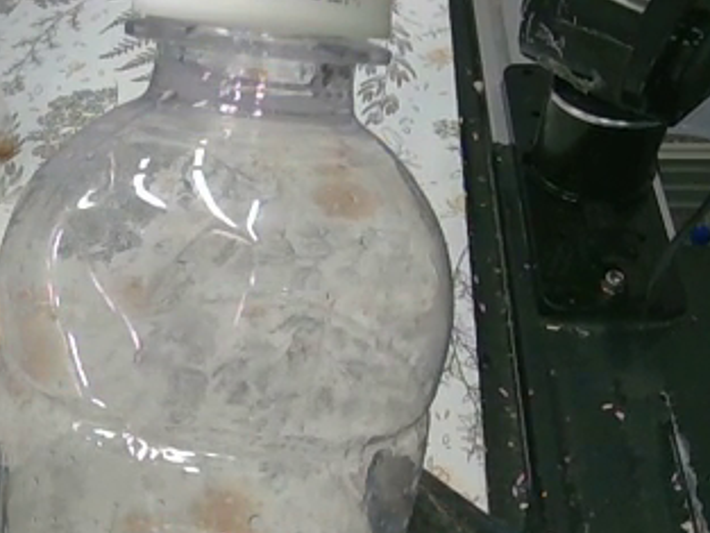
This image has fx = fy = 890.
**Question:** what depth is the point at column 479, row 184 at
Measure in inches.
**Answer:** About 21.0 in

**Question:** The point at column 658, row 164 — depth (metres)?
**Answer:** About 0.556 m

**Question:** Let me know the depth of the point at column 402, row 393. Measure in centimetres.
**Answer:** About 10.8 cm

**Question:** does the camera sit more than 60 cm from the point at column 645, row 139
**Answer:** No

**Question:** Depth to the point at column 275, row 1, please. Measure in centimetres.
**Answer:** About 9.8 cm

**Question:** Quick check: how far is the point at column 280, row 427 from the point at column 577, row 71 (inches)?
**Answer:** About 14.9 in

